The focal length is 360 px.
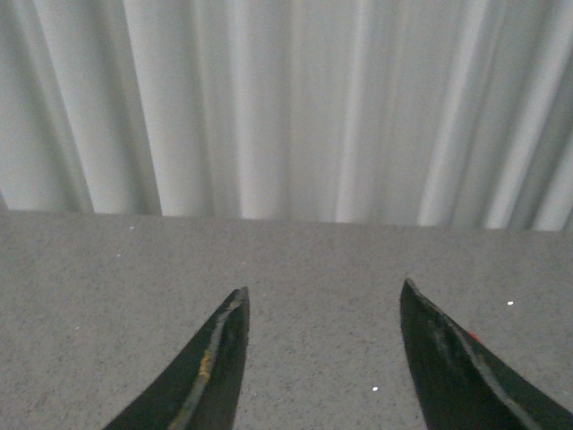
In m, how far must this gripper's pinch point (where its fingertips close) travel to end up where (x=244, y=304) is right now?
0.02

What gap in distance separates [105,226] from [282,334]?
1.281 feet

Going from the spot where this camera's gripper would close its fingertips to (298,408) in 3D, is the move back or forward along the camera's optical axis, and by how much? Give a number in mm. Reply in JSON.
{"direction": "forward", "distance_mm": 220}

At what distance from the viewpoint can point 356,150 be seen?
1.800 feet

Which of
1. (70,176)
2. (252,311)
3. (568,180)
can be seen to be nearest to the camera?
(252,311)

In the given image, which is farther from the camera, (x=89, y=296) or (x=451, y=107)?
(x=451, y=107)

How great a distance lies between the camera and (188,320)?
1.371 ft

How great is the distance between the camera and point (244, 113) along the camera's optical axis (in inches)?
21.02

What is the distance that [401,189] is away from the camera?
1.946 ft

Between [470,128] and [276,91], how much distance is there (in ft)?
0.97

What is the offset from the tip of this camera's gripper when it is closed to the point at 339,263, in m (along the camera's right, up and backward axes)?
(0.067, -0.040, -0.407)

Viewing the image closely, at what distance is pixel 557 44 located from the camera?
45.9cm

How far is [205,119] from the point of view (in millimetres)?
579

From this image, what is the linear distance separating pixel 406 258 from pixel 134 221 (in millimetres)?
452

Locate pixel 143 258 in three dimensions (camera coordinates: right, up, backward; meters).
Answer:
(-0.211, -0.056, -0.527)

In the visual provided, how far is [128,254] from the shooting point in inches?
21.04

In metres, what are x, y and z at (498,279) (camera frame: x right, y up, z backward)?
(0.282, -0.079, -0.472)

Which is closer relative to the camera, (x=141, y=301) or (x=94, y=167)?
(x=141, y=301)

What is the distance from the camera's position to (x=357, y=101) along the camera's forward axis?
1.684 feet

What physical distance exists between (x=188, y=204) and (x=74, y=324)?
0.904 feet

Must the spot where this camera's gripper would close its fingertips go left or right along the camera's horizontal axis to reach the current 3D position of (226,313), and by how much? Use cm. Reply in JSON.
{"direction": "left", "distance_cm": 2.3}

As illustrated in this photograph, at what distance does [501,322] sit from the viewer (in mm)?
408

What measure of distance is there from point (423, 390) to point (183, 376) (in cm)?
5.6

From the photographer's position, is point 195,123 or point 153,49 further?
point 195,123

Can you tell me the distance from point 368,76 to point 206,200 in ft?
1.12

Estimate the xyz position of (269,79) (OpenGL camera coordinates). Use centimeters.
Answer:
(-2.5, 20.6, -52.1)

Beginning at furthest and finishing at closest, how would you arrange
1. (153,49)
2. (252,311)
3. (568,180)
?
(568,180) → (153,49) → (252,311)
